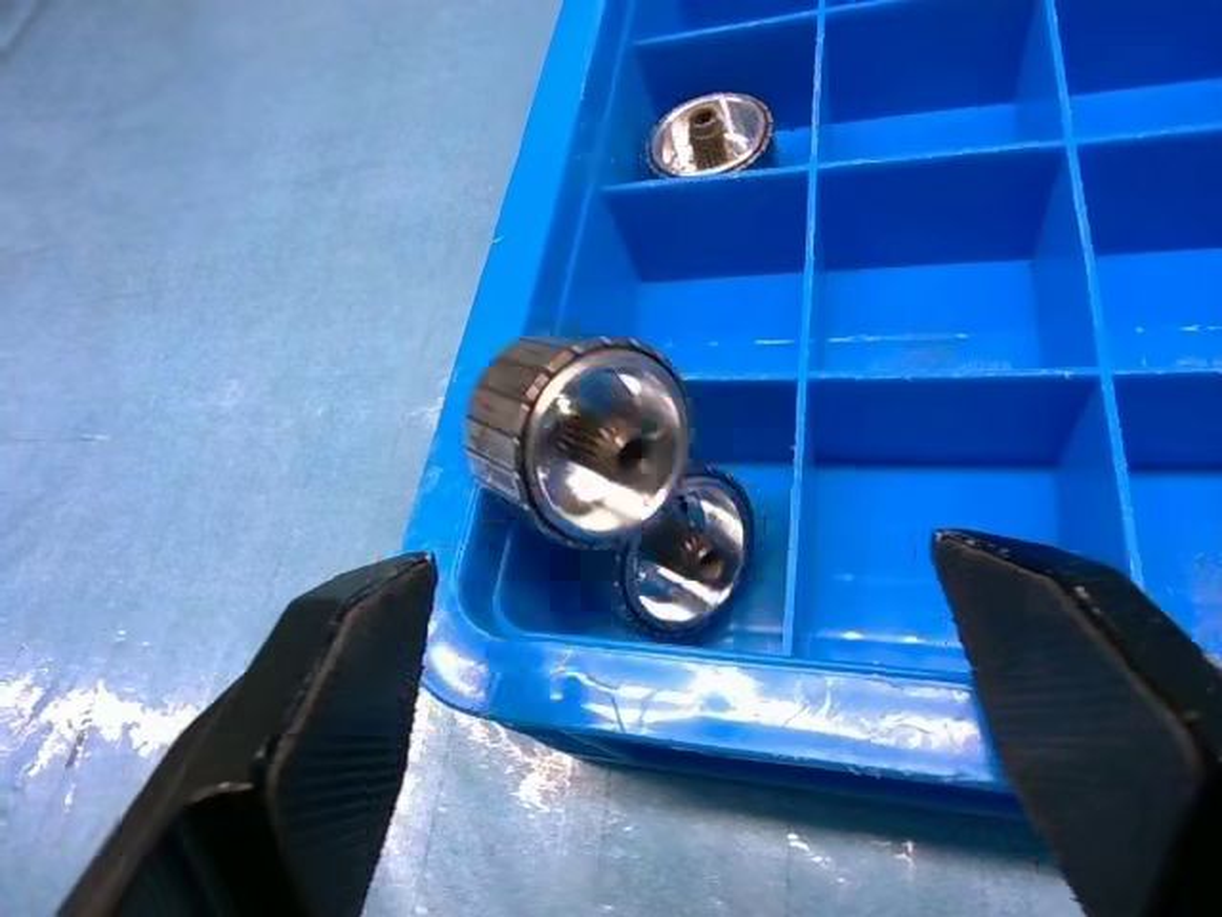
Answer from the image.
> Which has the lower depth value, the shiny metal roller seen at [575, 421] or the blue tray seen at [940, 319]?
the shiny metal roller
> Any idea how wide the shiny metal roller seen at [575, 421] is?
3.5 cm
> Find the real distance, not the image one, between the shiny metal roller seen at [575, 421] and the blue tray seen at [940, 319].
10.6 cm
